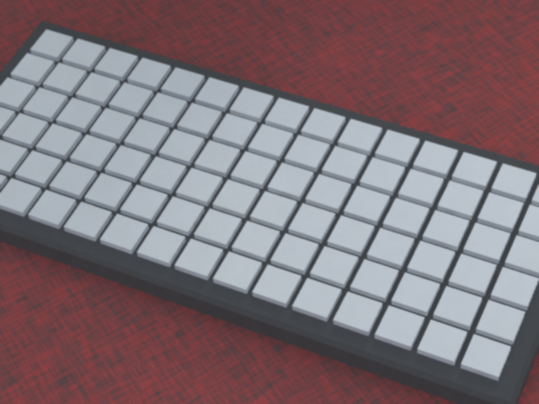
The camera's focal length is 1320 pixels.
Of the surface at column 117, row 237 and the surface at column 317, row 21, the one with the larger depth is the surface at column 317, row 21.
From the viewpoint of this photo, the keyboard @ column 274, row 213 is 601 mm away.
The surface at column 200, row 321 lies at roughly 585 mm from the camera.
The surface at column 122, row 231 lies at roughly 599 mm from the camera.
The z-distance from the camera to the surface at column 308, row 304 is 568 mm.
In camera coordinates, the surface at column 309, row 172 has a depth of 615 mm.
